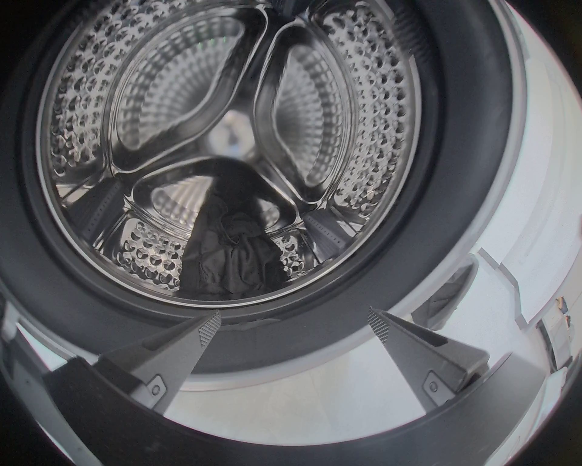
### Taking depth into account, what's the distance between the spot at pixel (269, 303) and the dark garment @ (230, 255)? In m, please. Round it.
0.13

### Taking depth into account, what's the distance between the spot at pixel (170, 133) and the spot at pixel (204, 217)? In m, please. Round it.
0.17

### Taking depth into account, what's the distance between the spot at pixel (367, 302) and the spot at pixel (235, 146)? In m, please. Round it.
0.30

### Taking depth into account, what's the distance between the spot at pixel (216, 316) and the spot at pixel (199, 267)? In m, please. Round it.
0.19

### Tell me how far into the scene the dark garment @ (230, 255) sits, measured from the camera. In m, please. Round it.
0.27

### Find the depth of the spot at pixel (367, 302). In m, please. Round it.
0.14

